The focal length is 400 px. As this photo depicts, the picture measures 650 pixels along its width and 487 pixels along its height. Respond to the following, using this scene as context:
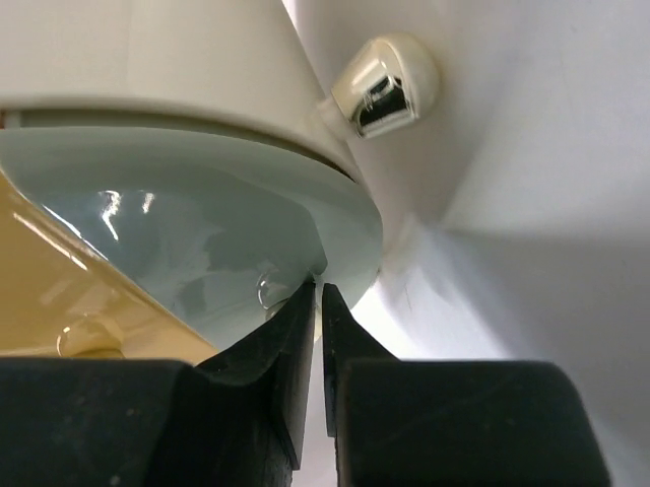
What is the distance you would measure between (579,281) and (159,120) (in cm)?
9.3

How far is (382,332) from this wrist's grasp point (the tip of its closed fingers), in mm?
156

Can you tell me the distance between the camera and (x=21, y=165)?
7.9cm

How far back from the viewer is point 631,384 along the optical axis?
0.07 metres

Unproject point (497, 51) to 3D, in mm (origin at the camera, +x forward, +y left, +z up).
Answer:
(81, -34, 39)

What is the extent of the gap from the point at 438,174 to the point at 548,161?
4.9 centimetres

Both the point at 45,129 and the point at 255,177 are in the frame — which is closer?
the point at 45,129

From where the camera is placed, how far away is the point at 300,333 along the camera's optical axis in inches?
3.73

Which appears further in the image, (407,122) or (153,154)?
(407,122)

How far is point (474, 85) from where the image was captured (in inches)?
3.63

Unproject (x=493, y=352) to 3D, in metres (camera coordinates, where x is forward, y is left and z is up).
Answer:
(0.126, -0.051, -0.036)

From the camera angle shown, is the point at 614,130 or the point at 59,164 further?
the point at 59,164

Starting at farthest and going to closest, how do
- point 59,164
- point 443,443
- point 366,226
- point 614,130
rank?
point 366,226 > point 59,164 > point 614,130 > point 443,443

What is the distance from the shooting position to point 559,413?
0.104 ft

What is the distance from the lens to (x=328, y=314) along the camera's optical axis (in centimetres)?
11.0

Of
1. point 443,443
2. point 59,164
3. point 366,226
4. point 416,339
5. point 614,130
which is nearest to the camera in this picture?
point 443,443

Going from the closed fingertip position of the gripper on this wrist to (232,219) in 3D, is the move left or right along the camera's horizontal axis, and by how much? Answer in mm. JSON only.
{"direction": "left", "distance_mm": 23}

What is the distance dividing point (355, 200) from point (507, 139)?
0.163 ft

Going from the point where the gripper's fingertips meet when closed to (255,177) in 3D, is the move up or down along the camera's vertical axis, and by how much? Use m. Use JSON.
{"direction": "up", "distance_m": 0.036}

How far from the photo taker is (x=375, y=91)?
0.364 feet

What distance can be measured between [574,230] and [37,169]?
0.11 m

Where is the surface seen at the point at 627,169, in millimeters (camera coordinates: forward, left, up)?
(61, -45, 11)

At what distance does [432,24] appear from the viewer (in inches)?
3.95

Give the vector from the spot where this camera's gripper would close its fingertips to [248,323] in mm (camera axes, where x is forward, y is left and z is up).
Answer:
(8, 28, -13)

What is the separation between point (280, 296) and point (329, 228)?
0.123ft

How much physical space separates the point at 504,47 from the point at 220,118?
0.06m

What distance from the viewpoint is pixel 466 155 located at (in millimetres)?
105
